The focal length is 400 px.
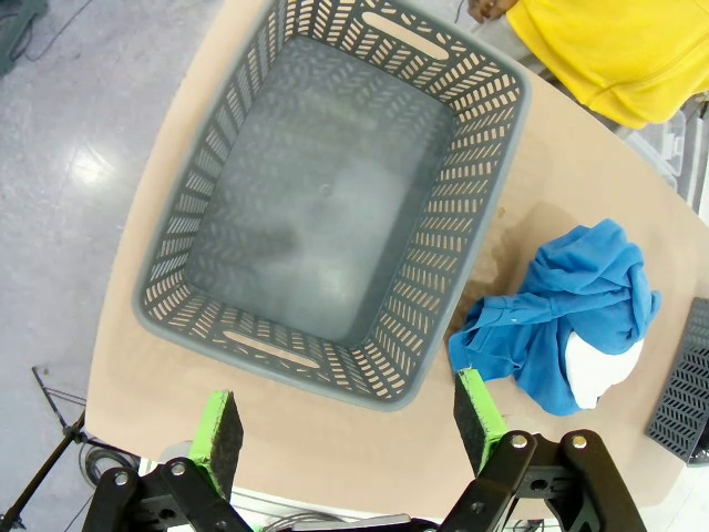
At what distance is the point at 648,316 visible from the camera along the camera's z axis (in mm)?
353

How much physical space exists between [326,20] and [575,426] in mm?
621

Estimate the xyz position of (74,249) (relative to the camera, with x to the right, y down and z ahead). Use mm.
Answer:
(-927, -63, 1107)

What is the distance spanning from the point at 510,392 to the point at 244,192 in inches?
15.65

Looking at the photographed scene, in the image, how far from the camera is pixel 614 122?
0.60 metres

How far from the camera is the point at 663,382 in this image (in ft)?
1.83

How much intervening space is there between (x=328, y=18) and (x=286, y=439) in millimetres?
433

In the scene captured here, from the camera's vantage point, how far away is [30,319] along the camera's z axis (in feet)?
3.58

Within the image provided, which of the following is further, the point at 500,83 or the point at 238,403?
the point at 238,403

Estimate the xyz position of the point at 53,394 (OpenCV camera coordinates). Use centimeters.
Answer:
(-109.6, 45.7, 112.2)

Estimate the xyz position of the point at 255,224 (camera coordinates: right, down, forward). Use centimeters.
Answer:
(-9.5, -4.3, 37.7)

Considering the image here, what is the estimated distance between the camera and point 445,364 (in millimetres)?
444

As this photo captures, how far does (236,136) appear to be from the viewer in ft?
1.18

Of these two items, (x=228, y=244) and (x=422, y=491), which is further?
(x=422, y=491)

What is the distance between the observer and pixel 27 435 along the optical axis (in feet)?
3.67

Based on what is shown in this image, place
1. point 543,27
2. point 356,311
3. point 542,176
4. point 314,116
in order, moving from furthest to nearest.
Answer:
point 543,27
point 542,176
point 356,311
point 314,116

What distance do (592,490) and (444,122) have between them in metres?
0.39

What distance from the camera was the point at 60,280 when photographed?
43.53 inches

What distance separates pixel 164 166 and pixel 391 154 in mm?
229

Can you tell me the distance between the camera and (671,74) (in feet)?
1.28

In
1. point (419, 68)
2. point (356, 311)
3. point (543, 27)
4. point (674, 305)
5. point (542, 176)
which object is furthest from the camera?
point (674, 305)

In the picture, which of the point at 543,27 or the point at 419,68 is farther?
the point at 543,27

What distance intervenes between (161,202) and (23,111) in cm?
127.2
